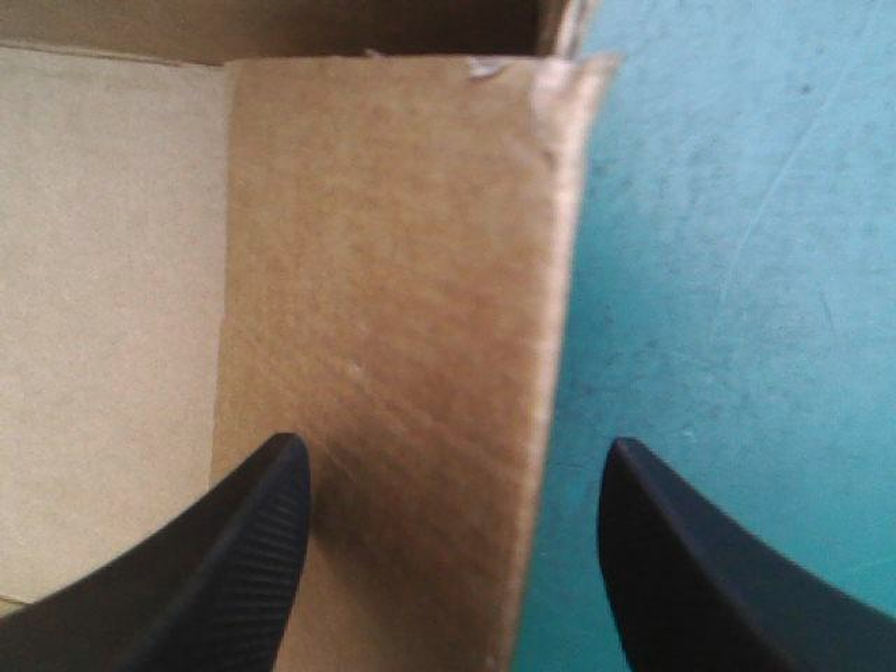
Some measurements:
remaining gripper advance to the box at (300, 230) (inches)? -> Approximately 0.9 in.
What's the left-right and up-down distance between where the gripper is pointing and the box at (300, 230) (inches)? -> 1.1 in left, 1.6 in up.
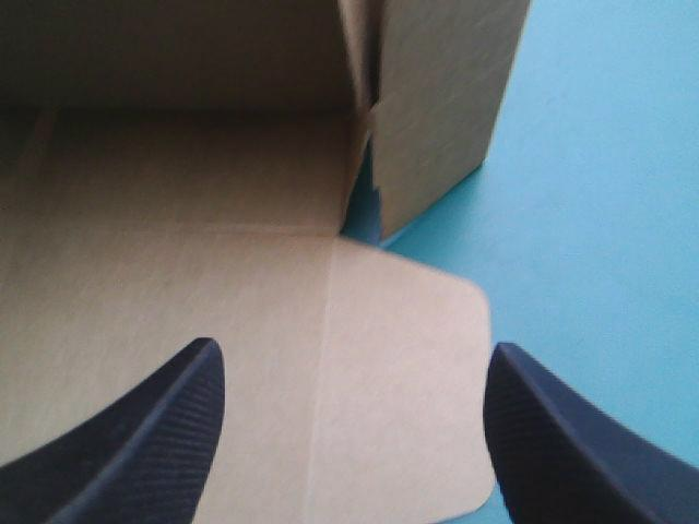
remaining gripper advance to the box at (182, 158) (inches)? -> Approximately 11.3 in.
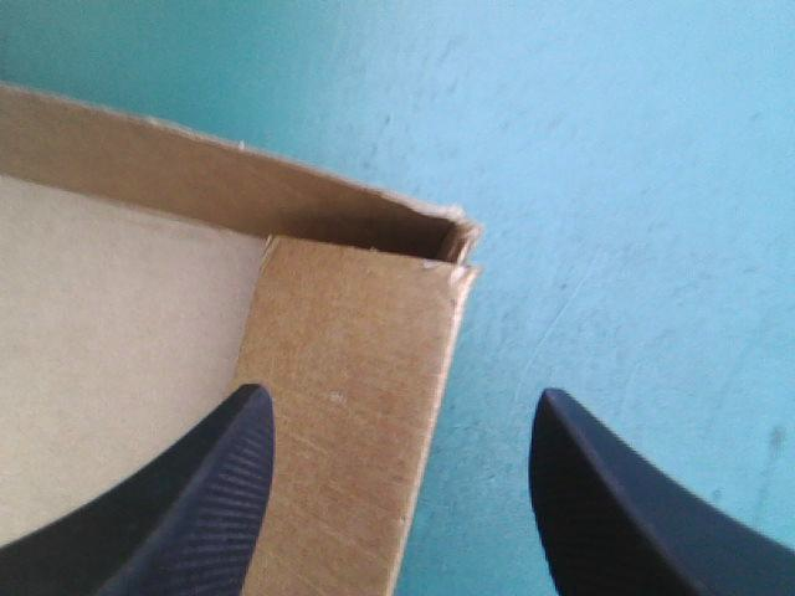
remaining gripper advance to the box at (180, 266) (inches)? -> Approximately 6.1 in.
